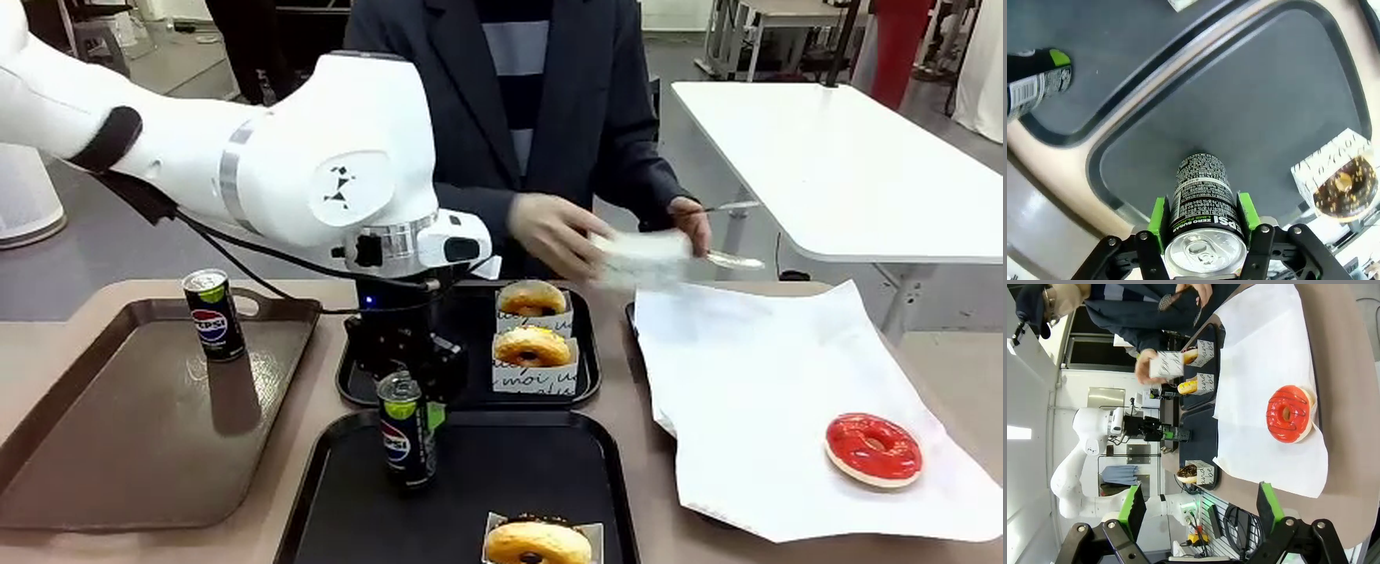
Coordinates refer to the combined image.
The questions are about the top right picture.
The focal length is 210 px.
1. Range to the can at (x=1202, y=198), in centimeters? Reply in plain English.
The range from the camera to the can at (x=1202, y=198) is 12.7 cm.
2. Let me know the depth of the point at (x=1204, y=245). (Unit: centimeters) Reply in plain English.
The camera depth at the point at (x=1204, y=245) is 10.4 cm.
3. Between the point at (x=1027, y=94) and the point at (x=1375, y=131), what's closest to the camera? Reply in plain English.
Comparing the point at (x=1027, y=94) with the point at (x=1375, y=131), the nearer to the camera is the point at (x=1027, y=94).
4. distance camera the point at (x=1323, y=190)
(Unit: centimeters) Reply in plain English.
Looking through the camera, the point at (x=1323, y=190) is about 20.7 cm away.
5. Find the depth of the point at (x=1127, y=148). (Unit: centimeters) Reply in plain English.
The distance from the camera to the point at (x=1127, y=148) is 22.0 cm.
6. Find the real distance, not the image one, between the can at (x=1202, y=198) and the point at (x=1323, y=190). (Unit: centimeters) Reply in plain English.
The point at (x=1323, y=190) lies at a distance from the can at (x=1202, y=198) of about 16.6 cm.
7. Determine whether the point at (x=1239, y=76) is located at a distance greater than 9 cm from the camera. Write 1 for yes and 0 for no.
1
